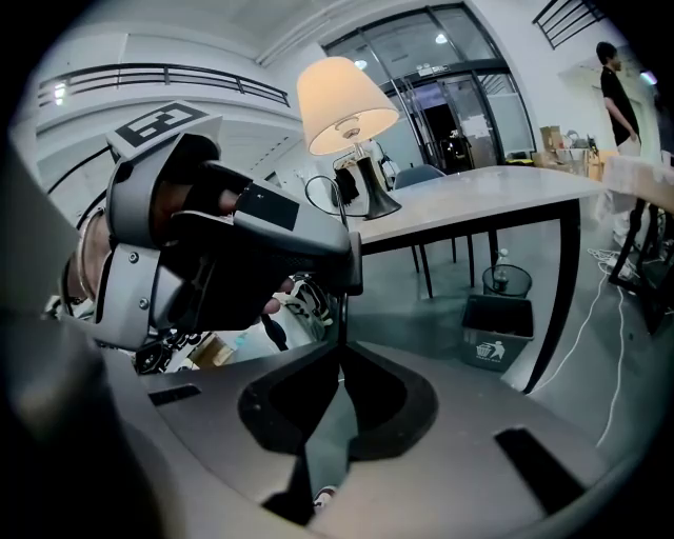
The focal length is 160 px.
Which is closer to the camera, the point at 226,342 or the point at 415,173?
the point at 415,173

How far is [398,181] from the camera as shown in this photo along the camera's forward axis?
1073 millimetres

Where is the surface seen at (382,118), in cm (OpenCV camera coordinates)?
(9.3, -33.2, 28.0)

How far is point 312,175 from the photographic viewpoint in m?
3.244

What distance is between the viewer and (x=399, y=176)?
108.6cm

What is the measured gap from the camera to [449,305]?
0.866 m

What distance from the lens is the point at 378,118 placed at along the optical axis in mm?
282

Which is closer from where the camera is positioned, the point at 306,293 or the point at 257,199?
the point at 257,199

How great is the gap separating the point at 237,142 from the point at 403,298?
3642 mm

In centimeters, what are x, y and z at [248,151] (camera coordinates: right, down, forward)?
(-205.1, -248.9, 275.4)

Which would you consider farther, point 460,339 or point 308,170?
point 308,170

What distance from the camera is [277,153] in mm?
3374

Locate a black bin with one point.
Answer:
(497, 332)

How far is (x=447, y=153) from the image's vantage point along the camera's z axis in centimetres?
239.3

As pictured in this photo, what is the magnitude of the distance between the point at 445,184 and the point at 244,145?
374.9 centimetres

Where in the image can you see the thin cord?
(339,306)

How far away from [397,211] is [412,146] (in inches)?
133.12

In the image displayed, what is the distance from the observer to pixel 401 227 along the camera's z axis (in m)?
0.228

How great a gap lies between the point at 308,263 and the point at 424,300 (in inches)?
42.54
